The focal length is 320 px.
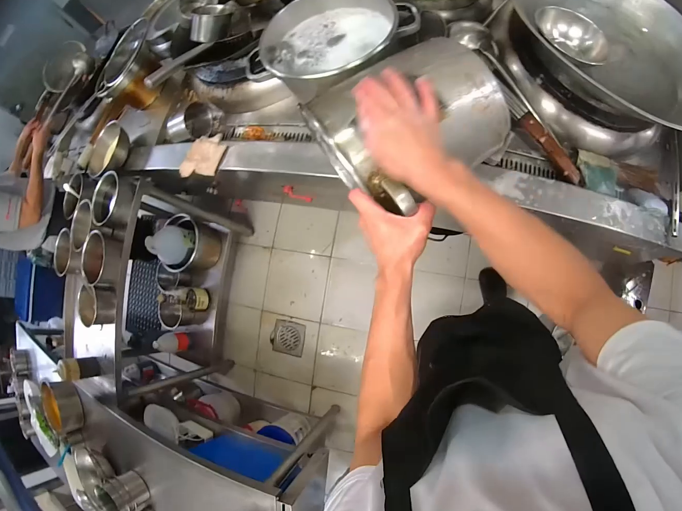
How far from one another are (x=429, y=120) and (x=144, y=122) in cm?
103.9

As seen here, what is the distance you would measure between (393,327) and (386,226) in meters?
0.130

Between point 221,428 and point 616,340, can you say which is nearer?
point 616,340

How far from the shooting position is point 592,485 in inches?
4.10

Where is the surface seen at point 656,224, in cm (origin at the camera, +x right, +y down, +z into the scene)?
(71.1, -8.8, 46.7)

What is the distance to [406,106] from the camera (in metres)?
0.365

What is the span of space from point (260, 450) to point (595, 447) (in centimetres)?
101.7

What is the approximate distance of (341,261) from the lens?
4.886 feet

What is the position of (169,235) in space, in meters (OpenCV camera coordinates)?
(-0.694, -0.088, 1.156)

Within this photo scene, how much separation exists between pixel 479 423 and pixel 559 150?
60.5cm

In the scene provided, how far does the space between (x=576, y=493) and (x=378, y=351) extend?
30.9cm

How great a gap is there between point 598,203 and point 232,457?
119.7cm

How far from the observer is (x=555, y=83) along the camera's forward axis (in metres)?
0.515

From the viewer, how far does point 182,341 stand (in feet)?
4.375

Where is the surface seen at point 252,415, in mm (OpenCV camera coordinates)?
(-428, 698, 1280)

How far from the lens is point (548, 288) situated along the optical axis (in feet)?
0.901

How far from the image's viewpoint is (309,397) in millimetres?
1452

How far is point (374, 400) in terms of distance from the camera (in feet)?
1.240

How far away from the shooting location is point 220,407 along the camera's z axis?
128.8cm
